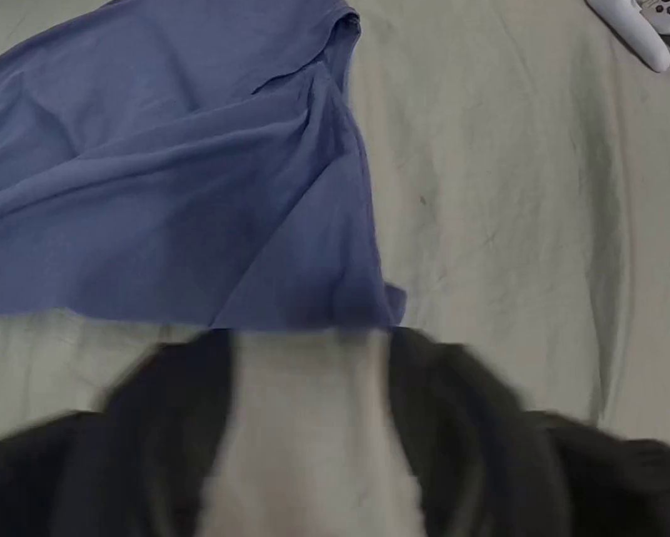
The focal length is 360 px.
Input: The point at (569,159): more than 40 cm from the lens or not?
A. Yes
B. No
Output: B.
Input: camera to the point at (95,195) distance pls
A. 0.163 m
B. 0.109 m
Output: A.
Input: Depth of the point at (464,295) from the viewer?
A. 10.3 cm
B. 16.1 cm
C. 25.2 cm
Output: B.
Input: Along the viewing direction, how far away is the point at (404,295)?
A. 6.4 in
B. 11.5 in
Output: A.
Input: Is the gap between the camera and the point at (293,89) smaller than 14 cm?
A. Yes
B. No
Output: B.
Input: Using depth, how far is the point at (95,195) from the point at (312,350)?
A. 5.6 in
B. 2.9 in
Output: A.
